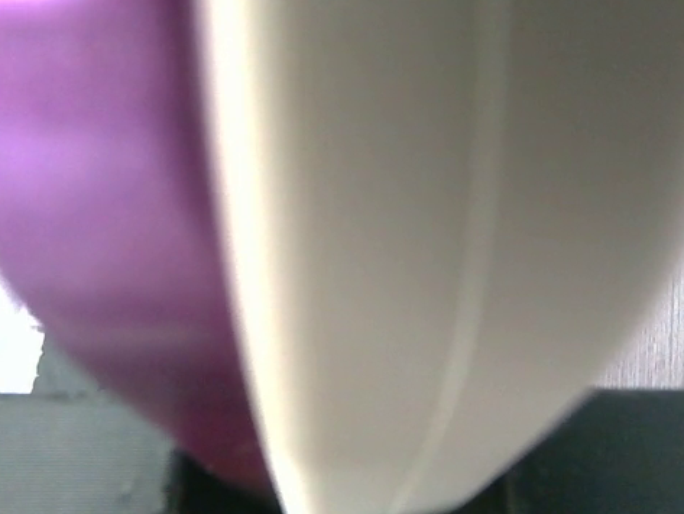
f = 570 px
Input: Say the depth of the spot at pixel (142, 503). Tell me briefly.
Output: Around 31 millimetres.
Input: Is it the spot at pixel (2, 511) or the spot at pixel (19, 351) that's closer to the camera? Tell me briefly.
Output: I'd say the spot at pixel (2, 511).
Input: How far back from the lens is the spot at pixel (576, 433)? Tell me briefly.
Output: Its depth is about 32 millimetres.
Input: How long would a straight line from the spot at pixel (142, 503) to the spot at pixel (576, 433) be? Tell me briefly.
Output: They're about 24 millimetres apart.
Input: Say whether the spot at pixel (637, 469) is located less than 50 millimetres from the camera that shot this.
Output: yes
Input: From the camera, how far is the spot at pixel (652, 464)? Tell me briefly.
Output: It's 31 millimetres away.
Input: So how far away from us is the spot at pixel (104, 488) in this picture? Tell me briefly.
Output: Depth: 32 millimetres.
